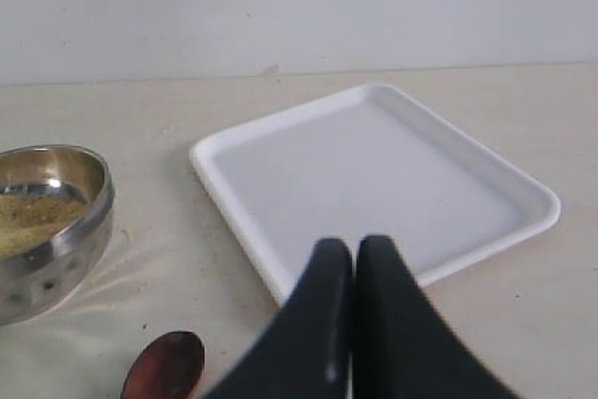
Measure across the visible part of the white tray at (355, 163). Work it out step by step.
Real span ~ 19.8 cm
Opposite edges: (236, 237), (491, 152)
Span in the image = sqrt((491 - 236)**2 + (237 - 152)**2) = 269 px
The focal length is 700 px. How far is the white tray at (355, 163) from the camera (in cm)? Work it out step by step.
Depth = focal length * real span / span in the image = 700 * 19.8 / 269 = 51.5 cm
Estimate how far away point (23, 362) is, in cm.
40.2
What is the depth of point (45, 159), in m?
0.497
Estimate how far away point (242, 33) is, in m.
0.710
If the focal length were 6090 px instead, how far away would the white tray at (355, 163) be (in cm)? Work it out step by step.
Depth = focal length * real span / span in the image = 6090 * 19.8 / 269 = 448.3 cm
